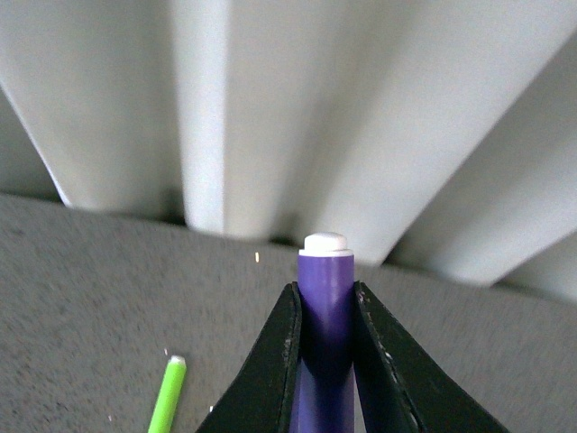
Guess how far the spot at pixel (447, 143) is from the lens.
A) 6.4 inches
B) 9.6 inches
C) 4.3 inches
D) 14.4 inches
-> B
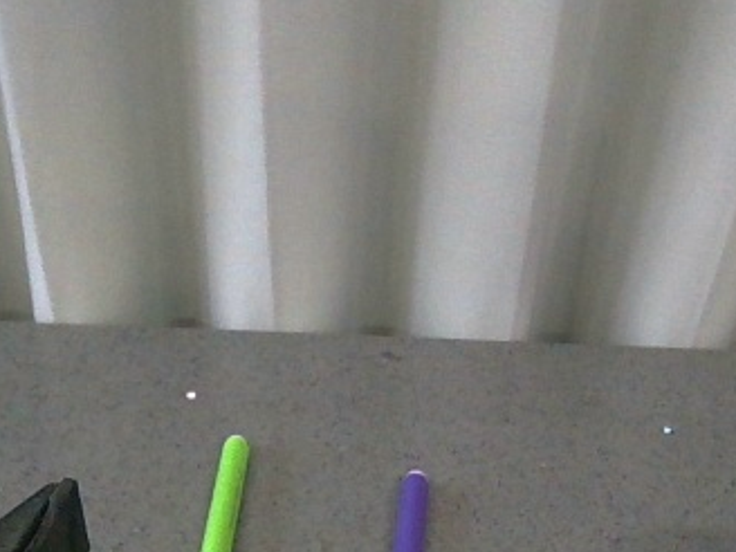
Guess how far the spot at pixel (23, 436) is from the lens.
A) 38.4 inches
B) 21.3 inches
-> B
